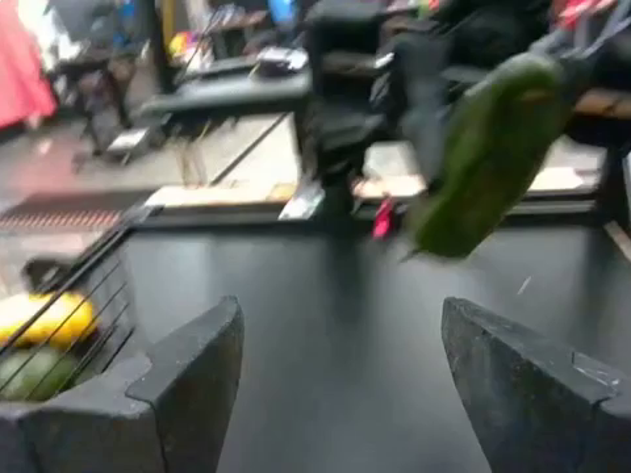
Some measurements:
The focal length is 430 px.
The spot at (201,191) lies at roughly 0.817 meters from the camera.
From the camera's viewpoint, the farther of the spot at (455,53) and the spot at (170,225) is the spot at (170,225).
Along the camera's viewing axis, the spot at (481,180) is 0.173 meters out.
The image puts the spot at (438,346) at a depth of 0.399 meters.
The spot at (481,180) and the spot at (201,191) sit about 0.708 meters from each other.
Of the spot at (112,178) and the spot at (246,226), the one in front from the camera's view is the spot at (246,226).
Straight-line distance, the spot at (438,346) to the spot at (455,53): 0.264 meters.
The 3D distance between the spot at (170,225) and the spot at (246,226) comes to 0.135 meters.
